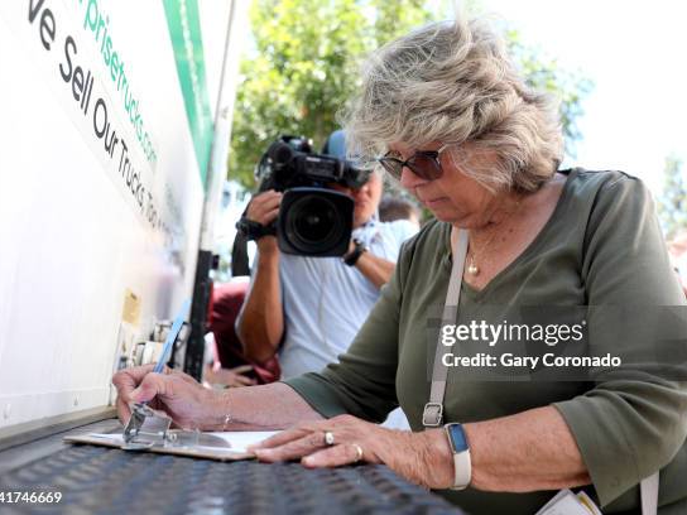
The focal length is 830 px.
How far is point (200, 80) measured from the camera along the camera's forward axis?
2.91 meters

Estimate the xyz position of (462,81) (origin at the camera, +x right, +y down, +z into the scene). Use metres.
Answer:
(0.24, -0.36, 1.69)

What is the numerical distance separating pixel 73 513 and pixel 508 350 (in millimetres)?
1050

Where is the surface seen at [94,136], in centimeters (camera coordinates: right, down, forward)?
(-44, -21, 146)

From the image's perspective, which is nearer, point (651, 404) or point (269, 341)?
point (651, 404)

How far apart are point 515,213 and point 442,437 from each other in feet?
2.21

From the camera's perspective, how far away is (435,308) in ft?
5.90

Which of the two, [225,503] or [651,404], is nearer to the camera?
[225,503]

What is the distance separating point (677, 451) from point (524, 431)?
314mm

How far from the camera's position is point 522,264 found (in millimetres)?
1663

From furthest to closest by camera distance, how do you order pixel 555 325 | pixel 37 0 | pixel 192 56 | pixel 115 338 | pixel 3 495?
pixel 192 56 → pixel 115 338 → pixel 555 325 → pixel 37 0 → pixel 3 495

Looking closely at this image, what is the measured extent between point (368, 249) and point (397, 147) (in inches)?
49.4

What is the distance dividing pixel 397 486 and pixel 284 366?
7.51 ft

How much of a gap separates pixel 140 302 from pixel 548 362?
118cm

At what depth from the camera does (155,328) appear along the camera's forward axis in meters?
2.54

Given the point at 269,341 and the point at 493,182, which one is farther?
the point at 269,341

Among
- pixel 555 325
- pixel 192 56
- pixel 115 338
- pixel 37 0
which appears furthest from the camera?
pixel 192 56

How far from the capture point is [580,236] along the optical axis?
1578 millimetres

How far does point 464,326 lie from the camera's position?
1697mm

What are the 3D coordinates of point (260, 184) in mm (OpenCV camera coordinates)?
(-303, -266, 3045)

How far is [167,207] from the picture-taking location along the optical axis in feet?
8.28

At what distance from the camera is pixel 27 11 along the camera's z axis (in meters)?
1.04

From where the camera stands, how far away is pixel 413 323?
1835 mm
